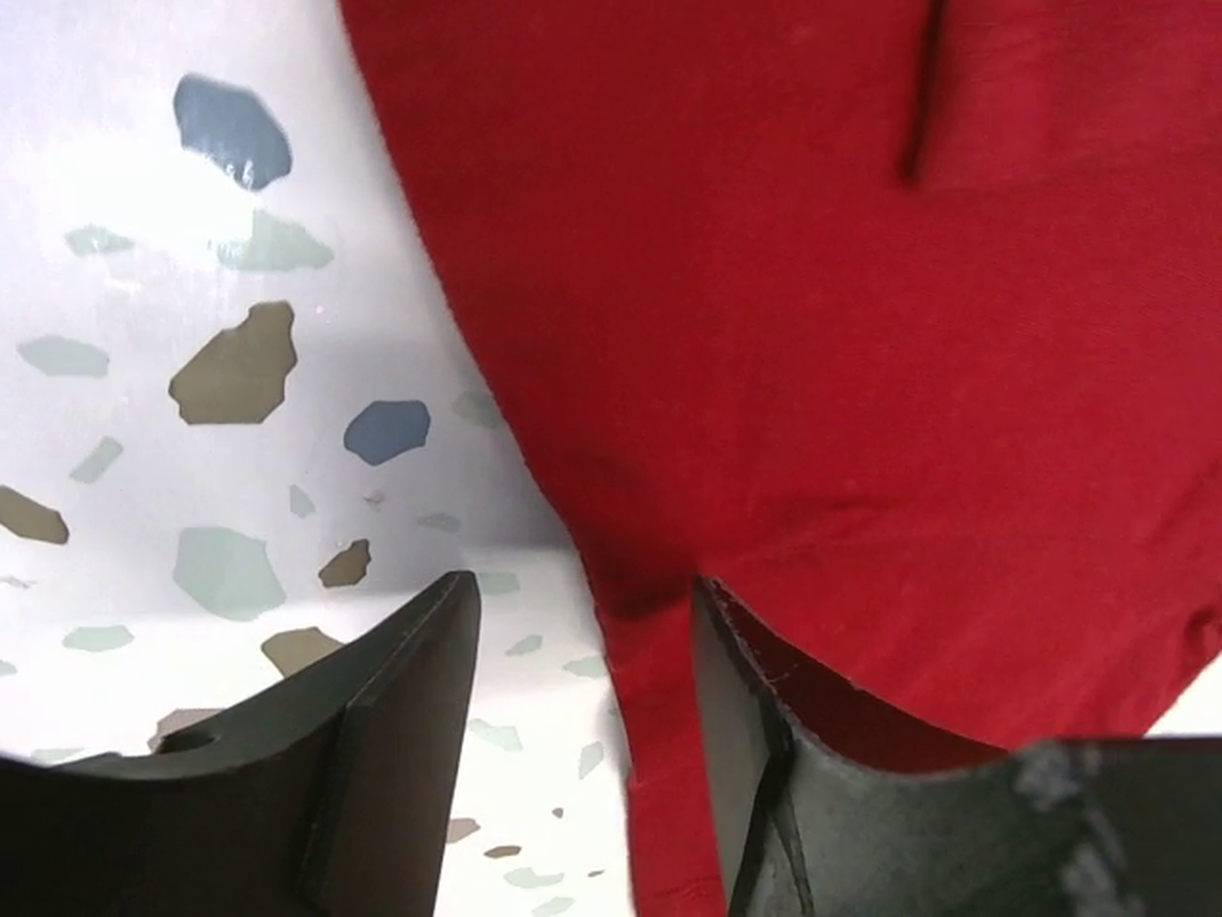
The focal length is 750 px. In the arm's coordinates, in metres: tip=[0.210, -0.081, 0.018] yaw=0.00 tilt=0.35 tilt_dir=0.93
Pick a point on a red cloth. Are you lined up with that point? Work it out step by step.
Red cloth: pixel (898, 402)
Spot straight below the gripper: (574, 560)
Offset right in the picture ~ 0.068 m
Offset up in the picture ~ 0.030 m
Picture right, in the arm's axes = (cos(yaw), sin(yaw)) = (cos(0.00), sin(0.00)) = (1.000, 0.000)
Picture up, in the arm's axes = (-sin(yaw), cos(yaw)) = (0.000, 1.000)
Move = offset right * picture right + offset up * picture up = 0.068 * (1.000, 0.000) + 0.030 * (0.000, 1.000) = (0.068, 0.030) m
Goal = tip + move = (0.210, -0.081) + (0.068, 0.030) = (0.278, -0.051) m
Length of the move = sqrt(0.068**2 + 0.030**2) = 0.074 m
Lined up (within 0.02 m)? 0.074 >= 0.02, so no
